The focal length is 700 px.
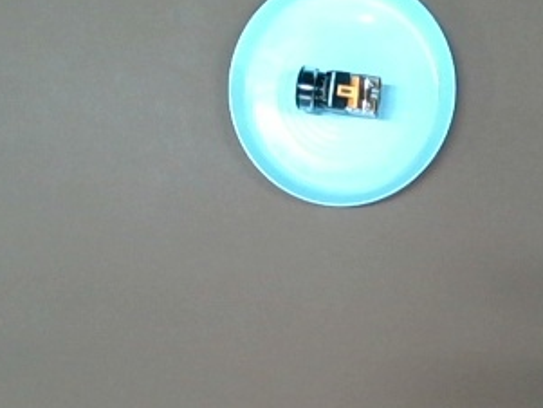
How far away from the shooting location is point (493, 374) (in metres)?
0.582

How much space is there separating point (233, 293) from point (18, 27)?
28.9 cm

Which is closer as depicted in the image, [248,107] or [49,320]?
[248,107]

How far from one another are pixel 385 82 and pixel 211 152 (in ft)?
0.520

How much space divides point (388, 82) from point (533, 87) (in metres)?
0.119

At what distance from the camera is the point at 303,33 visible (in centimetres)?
59.9

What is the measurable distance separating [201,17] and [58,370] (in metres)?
0.339

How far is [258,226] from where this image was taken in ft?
2.024

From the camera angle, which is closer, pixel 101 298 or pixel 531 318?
pixel 531 318

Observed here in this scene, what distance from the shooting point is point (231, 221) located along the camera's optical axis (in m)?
0.621

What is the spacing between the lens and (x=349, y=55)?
59.3 centimetres

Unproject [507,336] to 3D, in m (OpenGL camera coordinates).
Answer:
(0.205, -0.114, -0.579)

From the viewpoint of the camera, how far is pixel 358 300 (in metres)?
0.602

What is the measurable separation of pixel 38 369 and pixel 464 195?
16.35 inches

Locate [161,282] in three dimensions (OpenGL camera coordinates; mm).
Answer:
(-96, -71, -634)

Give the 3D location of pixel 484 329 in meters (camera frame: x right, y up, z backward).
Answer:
(0.184, -0.108, -0.583)

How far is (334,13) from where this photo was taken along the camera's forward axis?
594 mm

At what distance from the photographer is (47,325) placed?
0.654m

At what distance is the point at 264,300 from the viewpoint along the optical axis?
61.7 cm

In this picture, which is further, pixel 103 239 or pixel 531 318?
pixel 103 239

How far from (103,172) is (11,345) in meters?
0.183
